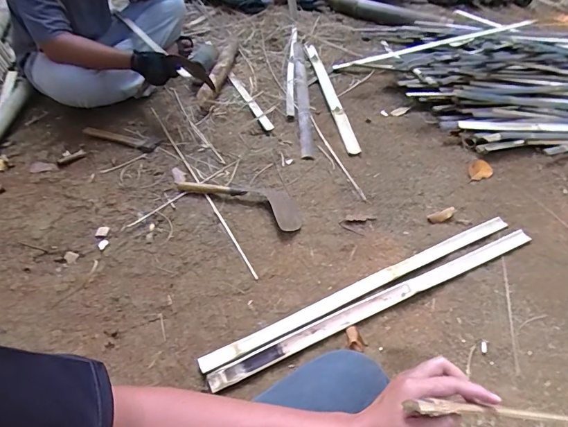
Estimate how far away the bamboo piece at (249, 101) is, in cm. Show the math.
Opposite edges: (230, 73), (271, 131)
True span ≈ 26.9 cm
Span in pixels = √((271 − 230)² + (131 − 73)²) = 71 px
Focal length ≈ 390 px
Depth = focal length × true span / span in pixels = 390 × 26.9 / 71 = 147.8 cm
